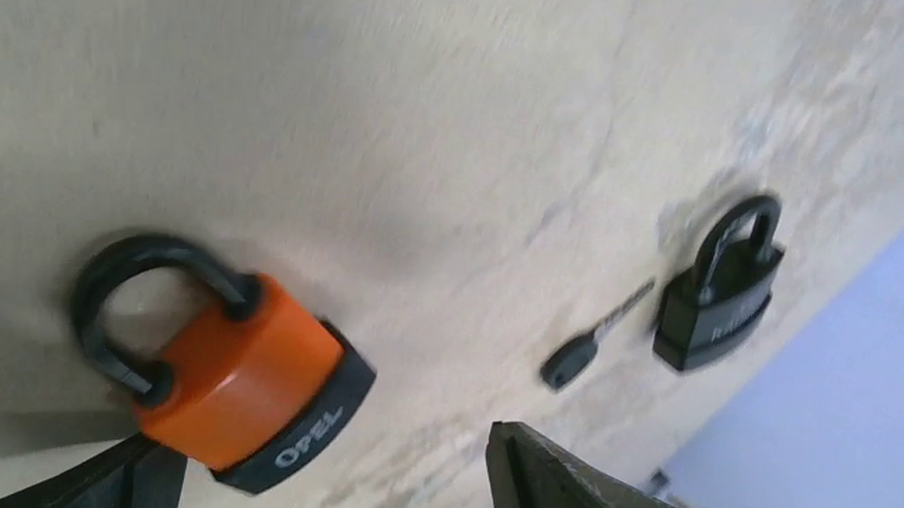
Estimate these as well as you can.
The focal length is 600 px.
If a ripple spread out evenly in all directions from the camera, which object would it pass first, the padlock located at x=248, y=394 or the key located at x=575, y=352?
the padlock

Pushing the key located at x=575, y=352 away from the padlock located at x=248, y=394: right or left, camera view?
right

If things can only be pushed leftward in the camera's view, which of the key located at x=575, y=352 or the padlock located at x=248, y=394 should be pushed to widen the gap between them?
the padlock

